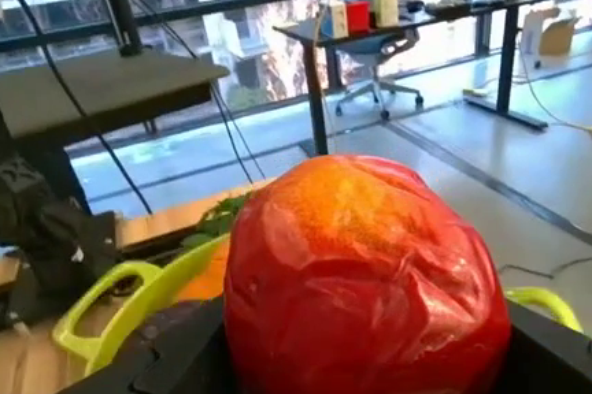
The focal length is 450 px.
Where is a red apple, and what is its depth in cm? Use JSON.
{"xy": [366, 287], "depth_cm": 7.4}
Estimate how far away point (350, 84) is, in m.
3.74
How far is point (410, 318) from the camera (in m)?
0.07
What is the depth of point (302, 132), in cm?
326.1
